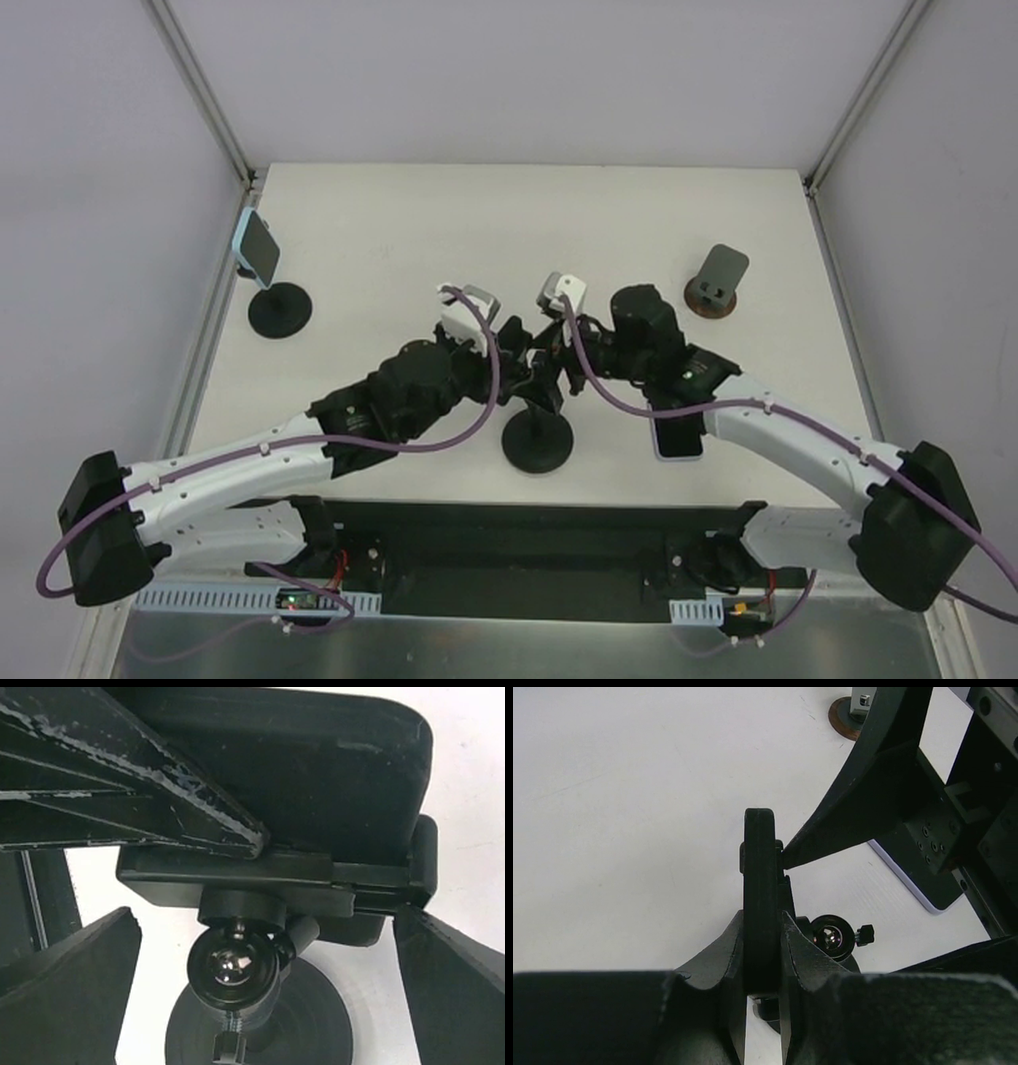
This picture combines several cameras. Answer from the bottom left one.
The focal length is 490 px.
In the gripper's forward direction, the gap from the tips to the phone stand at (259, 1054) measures 0.5 in.
